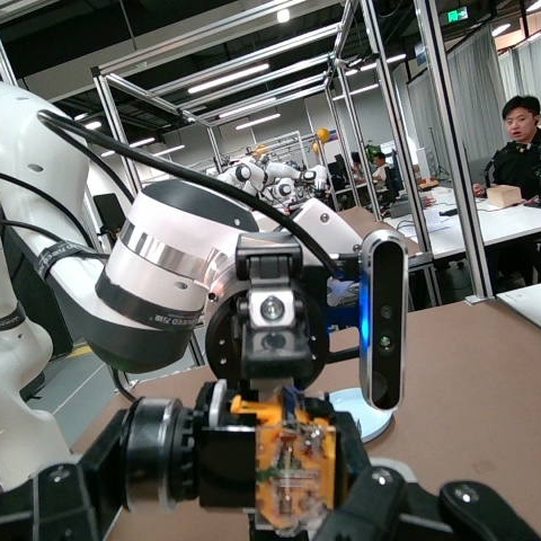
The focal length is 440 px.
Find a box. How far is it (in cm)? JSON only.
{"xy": [500, 196], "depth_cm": 243.3}
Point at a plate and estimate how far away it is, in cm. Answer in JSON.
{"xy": [372, 422], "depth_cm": 82.6}
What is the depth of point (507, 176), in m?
2.58
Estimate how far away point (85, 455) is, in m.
0.12
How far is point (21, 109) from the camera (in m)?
0.45
